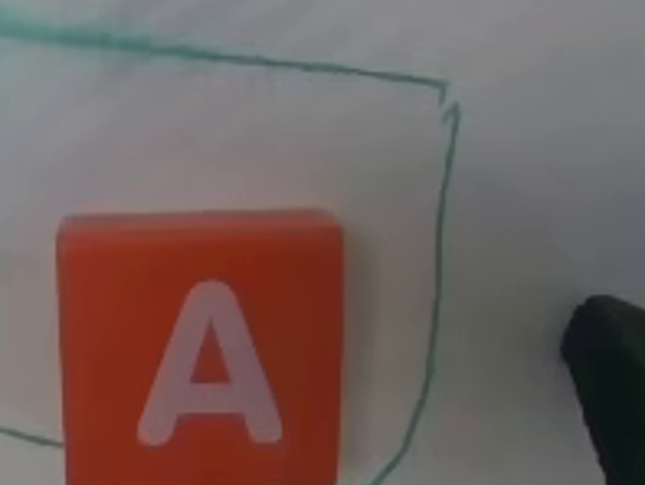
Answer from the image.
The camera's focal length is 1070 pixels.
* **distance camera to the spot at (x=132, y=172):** 12.1 cm
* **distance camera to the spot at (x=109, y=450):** 11.1 cm
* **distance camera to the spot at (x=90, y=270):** 10.8 cm
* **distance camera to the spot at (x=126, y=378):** 11.0 cm
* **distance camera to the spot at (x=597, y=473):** 13.7 cm
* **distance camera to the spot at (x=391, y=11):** 12.3 cm
